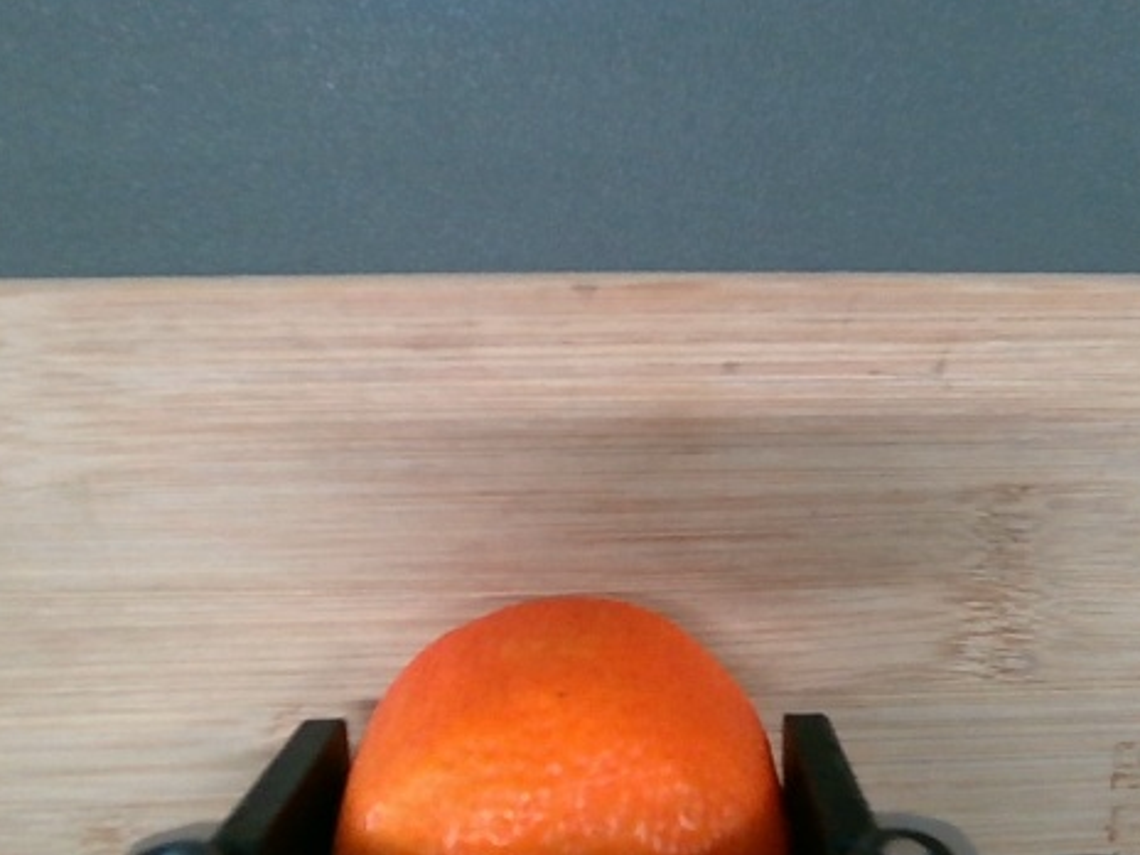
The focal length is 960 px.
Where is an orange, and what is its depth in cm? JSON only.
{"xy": [563, 824], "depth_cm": 11.5}
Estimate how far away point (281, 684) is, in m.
0.17
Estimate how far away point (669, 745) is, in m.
0.12
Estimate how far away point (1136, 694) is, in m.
0.17
